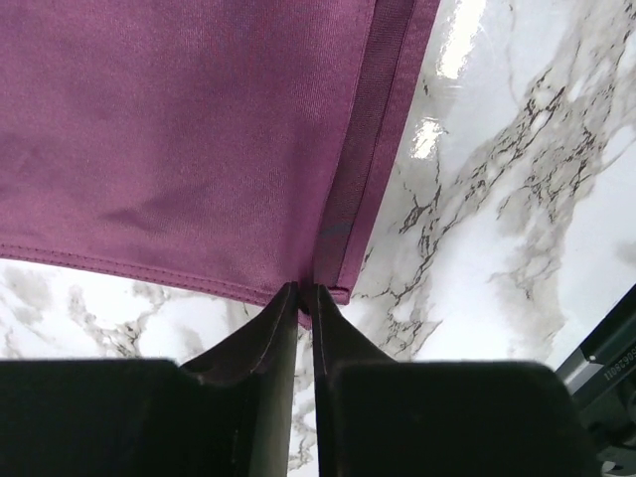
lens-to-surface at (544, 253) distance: 6.2 inches
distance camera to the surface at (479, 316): 7.1 inches
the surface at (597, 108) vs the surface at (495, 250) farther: the surface at (495, 250)
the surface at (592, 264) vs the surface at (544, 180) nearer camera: the surface at (544, 180)
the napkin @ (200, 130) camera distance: 5.3 inches
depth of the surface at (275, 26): 4.5 inches
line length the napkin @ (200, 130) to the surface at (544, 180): 4.8 inches
